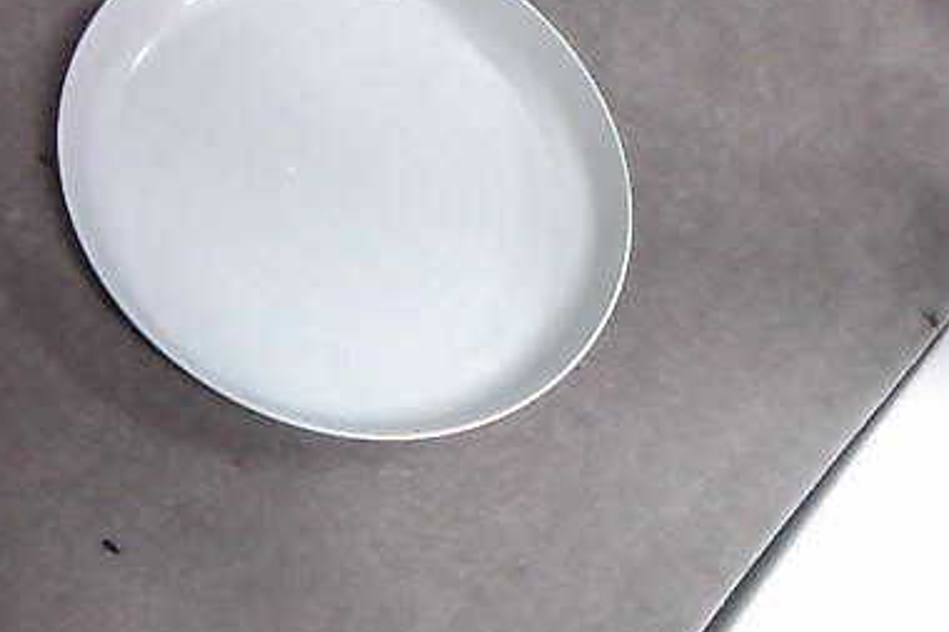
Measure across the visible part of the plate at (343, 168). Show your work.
True size ≈ 18.9 cm
Opposite edges: (61, 178), (628, 178)
Size in pixels = 628 − 61 = 567 px
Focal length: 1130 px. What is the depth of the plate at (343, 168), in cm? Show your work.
Distance = focal length × true size ÷ size in pixels = 1130 × 18.9 ÷ 567 = 37.7 cm
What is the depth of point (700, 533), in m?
0.397
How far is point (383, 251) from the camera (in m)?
0.380
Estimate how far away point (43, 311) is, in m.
0.338
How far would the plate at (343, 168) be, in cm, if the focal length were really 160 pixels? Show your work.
Distance = focal length × true size ÷ size in pixels = 160 × 18.9 ÷ 567 = 5.3 cm
